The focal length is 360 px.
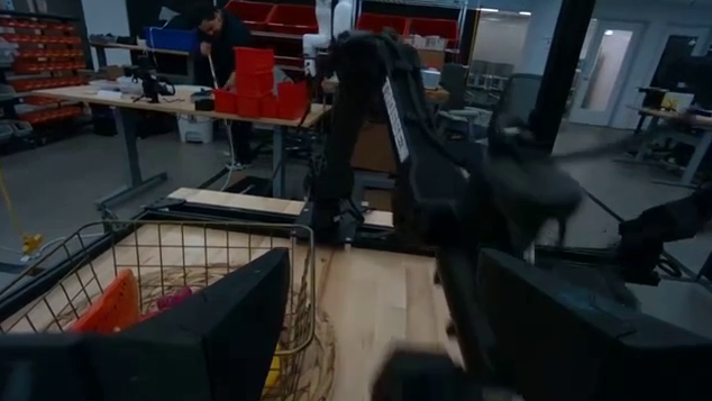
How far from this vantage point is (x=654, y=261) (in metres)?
0.680

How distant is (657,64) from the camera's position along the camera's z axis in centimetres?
503.8

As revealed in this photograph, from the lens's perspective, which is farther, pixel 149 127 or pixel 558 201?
pixel 149 127

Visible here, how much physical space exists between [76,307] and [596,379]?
620 millimetres

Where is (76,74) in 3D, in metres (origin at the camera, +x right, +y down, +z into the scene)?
(-3.074, -1.386, 3.991)

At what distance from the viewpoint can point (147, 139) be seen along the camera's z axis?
13.827 feet

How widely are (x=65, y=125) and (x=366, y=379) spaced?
493.0 centimetres

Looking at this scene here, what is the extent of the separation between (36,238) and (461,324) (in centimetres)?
269.3

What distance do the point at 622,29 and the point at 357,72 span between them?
249.47 inches

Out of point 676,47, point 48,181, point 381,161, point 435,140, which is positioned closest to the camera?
point 435,140

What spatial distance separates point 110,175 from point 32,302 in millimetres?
3322

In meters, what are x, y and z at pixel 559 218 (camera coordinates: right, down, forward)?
(0.132, 0.012, 0.232)

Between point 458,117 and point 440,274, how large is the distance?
3338mm

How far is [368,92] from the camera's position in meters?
0.500

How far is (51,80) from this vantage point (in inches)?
148.09

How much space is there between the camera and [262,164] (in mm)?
3677

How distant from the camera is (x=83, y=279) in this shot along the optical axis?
21.85 inches

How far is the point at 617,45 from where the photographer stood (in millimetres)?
5090

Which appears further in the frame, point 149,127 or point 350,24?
point 149,127

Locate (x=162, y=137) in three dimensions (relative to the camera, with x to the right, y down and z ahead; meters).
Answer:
(-2.323, -0.754, 4.354)

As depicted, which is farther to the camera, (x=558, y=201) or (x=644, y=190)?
(x=644, y=190)

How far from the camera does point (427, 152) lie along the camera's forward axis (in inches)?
14.21

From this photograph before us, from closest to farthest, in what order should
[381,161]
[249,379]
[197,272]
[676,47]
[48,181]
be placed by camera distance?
1. [249,379]
2. [197,272]
3. [381,161]
4. [48,181]
5. [676,47]
